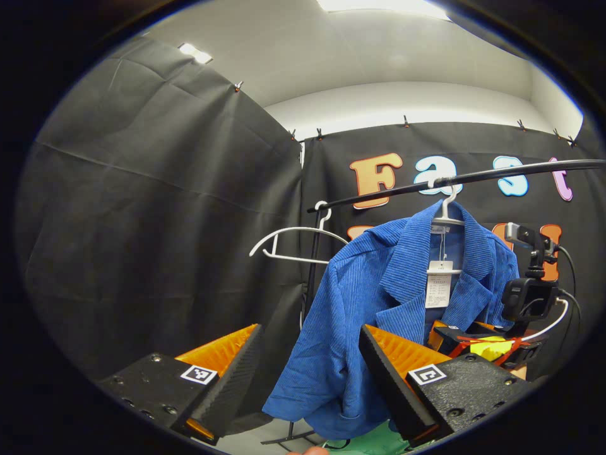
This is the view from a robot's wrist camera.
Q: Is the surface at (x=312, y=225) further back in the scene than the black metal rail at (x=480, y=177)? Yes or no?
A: yes
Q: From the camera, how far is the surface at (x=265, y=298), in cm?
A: 81.9
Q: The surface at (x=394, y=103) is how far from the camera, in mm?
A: 1506
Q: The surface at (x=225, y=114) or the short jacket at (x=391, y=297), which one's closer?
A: short jacket at (x=391, y=297)
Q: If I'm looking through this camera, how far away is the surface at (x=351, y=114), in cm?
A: 173.7
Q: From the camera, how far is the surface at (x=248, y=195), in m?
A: 0.815
